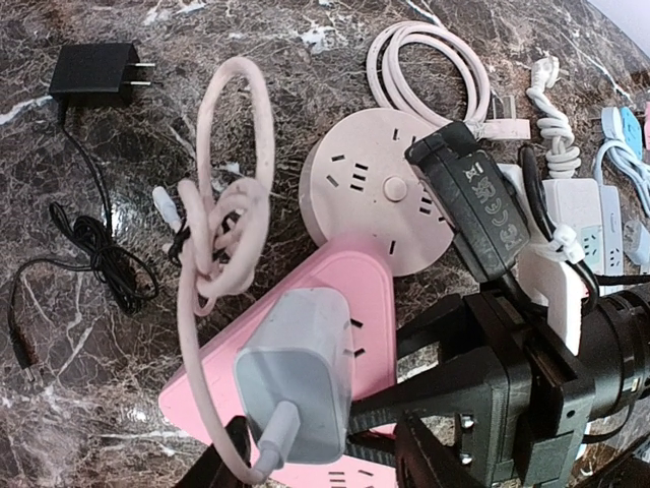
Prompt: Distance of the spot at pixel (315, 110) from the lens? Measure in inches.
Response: Roughly 8.4 inches.

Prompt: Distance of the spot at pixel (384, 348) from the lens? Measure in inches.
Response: Roughly 4.9 inches.

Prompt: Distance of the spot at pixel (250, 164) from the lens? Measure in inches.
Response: Roughly 8.0 inches.

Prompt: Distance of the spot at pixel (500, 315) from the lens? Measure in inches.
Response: Roughly 5.1 inches.

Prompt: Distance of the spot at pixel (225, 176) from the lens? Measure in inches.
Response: Roughly 7.9 inches.

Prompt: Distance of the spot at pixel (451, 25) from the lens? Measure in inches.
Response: Roughly 9.6 inches.

